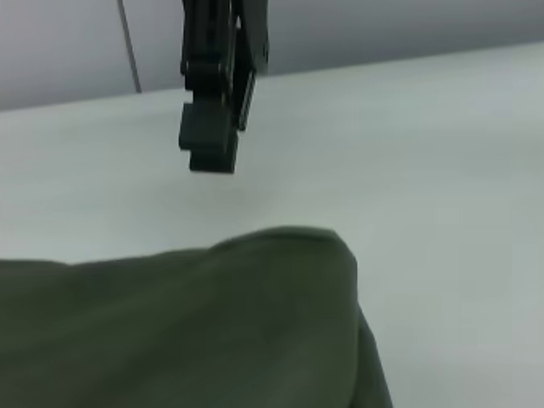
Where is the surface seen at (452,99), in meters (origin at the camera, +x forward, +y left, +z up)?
(0.630, -0.113, 0.066)

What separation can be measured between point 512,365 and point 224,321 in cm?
9.8

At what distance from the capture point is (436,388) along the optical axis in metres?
0.325

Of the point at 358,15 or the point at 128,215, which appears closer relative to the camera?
the point at 128,215

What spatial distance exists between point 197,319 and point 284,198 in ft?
0.668

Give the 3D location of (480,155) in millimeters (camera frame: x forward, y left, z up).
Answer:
(524, -109, 26)

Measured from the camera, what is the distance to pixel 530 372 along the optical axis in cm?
32.7

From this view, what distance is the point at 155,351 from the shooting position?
0.981 feet

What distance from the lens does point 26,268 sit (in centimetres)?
35.3

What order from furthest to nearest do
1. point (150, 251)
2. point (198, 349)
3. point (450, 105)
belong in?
point (450, 105) > point (150, 251) > point (198, 349)

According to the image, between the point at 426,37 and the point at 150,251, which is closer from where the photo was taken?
the point at 150,251

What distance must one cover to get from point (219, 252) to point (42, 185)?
27.7 cm

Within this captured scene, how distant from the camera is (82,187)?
1.913ft

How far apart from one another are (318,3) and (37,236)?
0.342m

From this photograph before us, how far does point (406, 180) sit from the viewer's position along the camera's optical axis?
0.507 metres

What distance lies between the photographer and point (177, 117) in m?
0.694

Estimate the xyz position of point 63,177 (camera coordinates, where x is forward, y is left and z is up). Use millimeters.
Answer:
(606, 132, 17)

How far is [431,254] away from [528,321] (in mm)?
72

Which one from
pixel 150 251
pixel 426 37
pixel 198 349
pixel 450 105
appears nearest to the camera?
pixel 198 349

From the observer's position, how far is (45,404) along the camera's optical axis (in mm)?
279

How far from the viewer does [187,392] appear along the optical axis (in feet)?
0.908

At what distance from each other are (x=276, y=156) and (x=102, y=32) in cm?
27.5

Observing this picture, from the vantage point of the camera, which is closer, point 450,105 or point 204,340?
point 204,340
